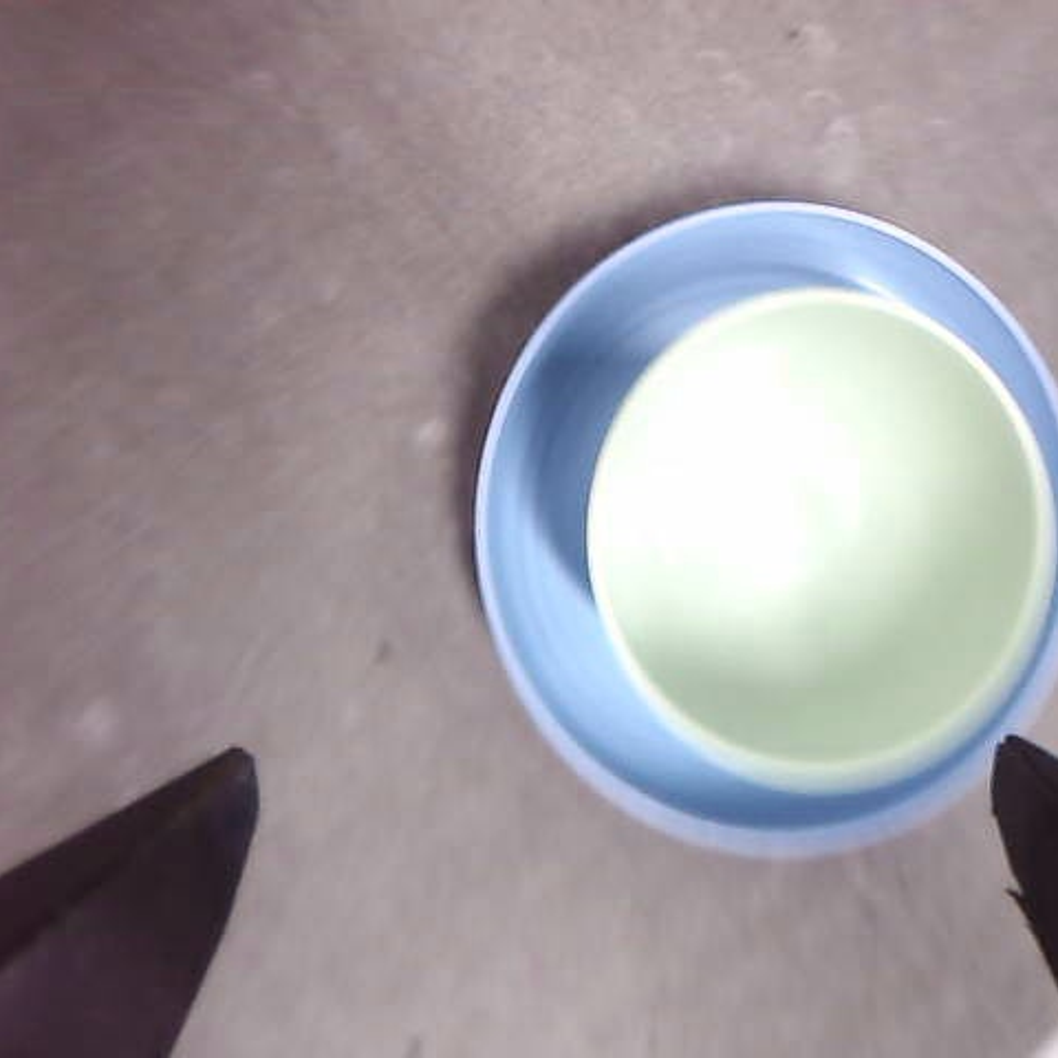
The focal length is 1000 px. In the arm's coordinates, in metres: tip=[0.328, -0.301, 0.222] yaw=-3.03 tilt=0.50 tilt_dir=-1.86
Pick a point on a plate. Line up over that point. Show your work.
Plate: at (536, 474)
Spot straight below the gripper: (503, 688)
Offset right in the image ≈ 0.008 m
Offset up in the image ≈ 0.065 m
Image right, in the arm's axes = (cos(yaw), sin(yaw)) = (cos(-3.03), sin(-3.03)) = (-0.994, -0.111)
Image up, in the arm's axes = (-sin(yaw), cos(yaw)) = (0.111, -0.994)
Move = offset right * image right + offset up * image up = 0.008 * (-0.994, -0.111) + 0.065 * (0.111, -0.994) = (-0.001, -0.065) m
Goal = tip + move = (0.328, -0.301) + (-0.001, -0.065) = (0.327, -0.366) m
Distance to move = sqrt((-0.001)^2 + (-0.065)^2) = 0.065 m
Lined up already (within 0.02 m)? 0.065 >= 0.02, so no
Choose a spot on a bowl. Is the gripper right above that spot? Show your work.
Bowl: at (825, 538)
Spot straight below the gripper: (503, 688)
Offset right in the image ≈ 0.107 m
Offset up in the image ≈ 0.047 m
Image right, in the arm's axes = (cos(yaw), sin(yaw)) = (cos(-3.03), sin(-3.03)) = (-0.994, -0.111)
Image up, in the arm's axes = (-sin(yaw), cos(yaw)) = (0.111, -0.994)
Move = offset right * image right + offset up * image up = 0.107 * (-0.994, -0.111) + 0.047 * (0.111, -0.994) = (-0.101, -0.059) m
Goal = tip + move = (0.328, -0.301) + (-0.101, -0.059) = (0.227, -0.360) m
Distance to move = sqrt((-0.101)^2 + (-0.059)^2) = 0.117 m
Lined up (within 0.02 m)? 0.117 >= 0.02, so no
